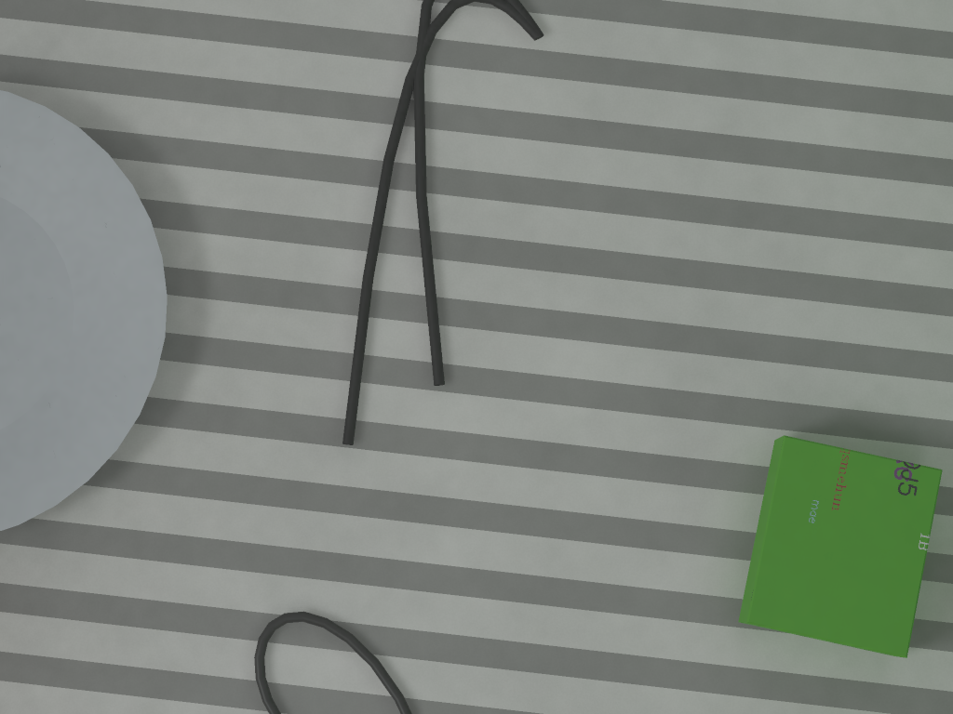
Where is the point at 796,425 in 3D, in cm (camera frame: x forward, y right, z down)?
(87.5, 14.7, 3.1)

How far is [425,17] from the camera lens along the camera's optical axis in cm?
89.4

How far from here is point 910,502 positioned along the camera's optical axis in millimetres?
842

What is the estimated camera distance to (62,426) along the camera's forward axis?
86.4cm

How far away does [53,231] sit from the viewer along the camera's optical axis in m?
0.88

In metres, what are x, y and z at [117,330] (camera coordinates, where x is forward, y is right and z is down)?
(0.868, -0.164, -0.012)

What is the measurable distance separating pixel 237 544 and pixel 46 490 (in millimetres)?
89

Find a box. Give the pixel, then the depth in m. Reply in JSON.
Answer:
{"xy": [840, 546], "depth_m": 0.840}

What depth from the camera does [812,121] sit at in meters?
0.89

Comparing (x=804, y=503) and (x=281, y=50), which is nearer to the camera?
(x=804, y=503)

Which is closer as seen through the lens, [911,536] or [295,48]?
[911,536]

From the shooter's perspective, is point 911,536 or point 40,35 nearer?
point 911,536

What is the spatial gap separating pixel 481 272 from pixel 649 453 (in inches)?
4.48

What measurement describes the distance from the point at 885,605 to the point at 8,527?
0.39 m

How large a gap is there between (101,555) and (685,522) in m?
0.27

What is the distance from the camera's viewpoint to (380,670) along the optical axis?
856mm

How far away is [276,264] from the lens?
884mm

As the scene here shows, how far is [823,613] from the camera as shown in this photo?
836mm
